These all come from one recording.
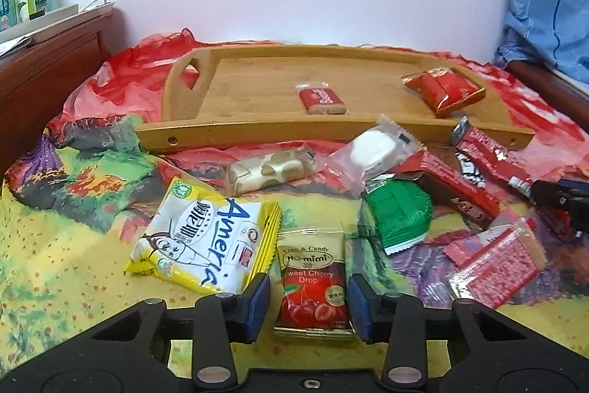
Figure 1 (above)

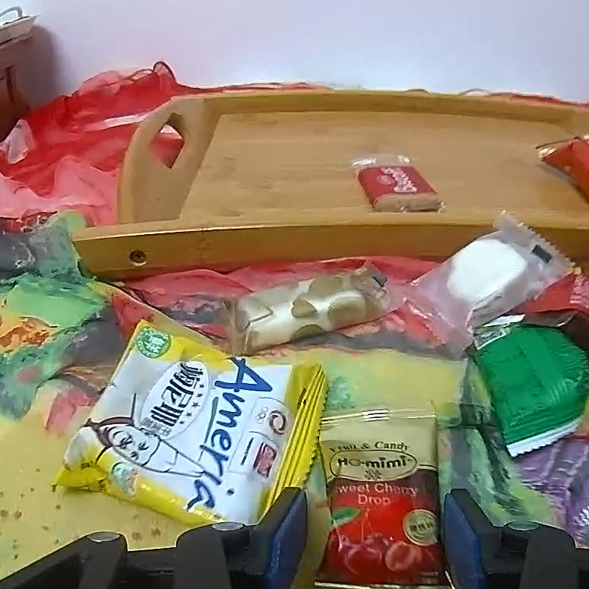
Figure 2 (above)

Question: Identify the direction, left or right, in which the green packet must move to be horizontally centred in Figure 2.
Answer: left

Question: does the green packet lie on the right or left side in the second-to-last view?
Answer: right

